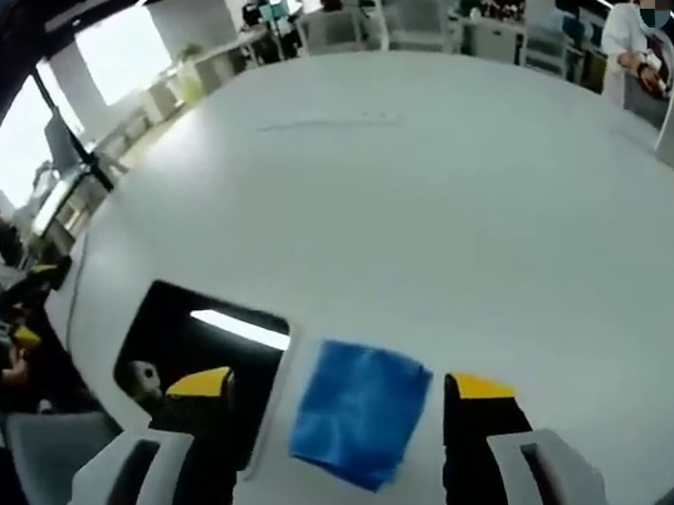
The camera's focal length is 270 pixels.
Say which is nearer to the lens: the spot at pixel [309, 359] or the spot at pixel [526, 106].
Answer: The spot at pixel [309, 359] is nearer.
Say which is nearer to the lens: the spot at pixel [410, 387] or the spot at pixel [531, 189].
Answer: The spot at pixel [410, 387] is nearer.
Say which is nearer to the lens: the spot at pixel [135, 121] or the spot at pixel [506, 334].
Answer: The spot at pixel [506, 334] is nearer.
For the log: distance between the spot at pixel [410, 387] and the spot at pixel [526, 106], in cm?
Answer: Roughly 62 cm.
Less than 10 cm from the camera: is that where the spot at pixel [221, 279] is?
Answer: no
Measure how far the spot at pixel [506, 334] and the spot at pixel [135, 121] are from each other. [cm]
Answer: Best guess: 527 cm.
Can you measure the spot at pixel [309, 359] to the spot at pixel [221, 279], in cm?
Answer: It's about 14 cm.
